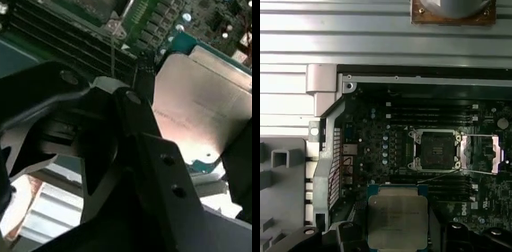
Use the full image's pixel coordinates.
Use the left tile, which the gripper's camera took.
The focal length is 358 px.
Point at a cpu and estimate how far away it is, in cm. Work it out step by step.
Location: (203, 99)
Endpoints: (156, 74), (241, 130)
Apparent size = √((241 - 156)² + (130 - 74)²) = 102 px
True size ≈ 4.2 cm
Depth = focal length · true size / apparent size = 358 · 4.2 / 102 = 14.7 cm
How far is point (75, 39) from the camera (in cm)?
35.0
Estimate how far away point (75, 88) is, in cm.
10.2
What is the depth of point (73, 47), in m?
0.35
